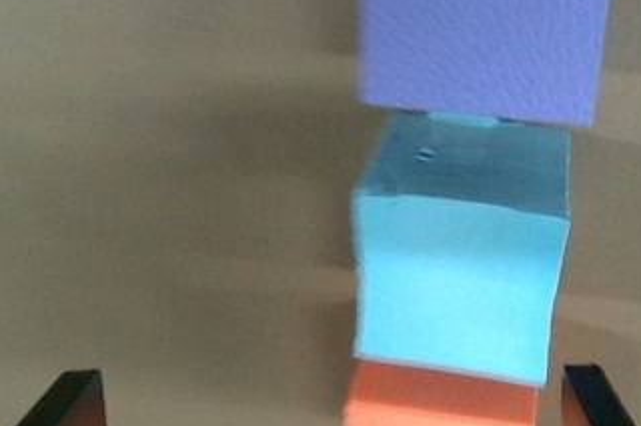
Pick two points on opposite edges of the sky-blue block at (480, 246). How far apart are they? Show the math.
Actual span ≈ 5.7 cm
Endpoints: (354, 227), (562, 259)
Span in pixels = √((562 − 354)² + (259 − 227)²) = 210 px
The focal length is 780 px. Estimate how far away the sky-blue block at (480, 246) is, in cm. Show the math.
Distance = focal length × actual span / span in pixels = 780 × 5.7 / 210 = 21.2 cm
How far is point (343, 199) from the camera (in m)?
0.294
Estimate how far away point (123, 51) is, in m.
0.288
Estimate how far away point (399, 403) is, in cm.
25.7
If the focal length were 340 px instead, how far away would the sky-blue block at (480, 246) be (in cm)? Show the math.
Distance = focal length × actual span / span in pixels = 340 × 5.7 / 210 = 9.2 cm
